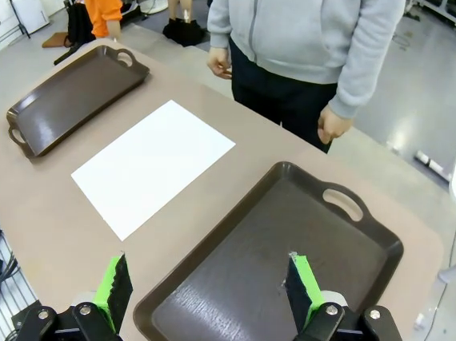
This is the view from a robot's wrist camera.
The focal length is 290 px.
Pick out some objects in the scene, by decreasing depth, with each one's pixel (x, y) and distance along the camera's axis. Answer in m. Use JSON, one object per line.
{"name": "black backpack", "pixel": [80, 26], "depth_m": 2.395}
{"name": "brown serving tray", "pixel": [58, 107], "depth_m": 0.719}
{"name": "white paper sheet", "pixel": [129, 180], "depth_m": 0.567}

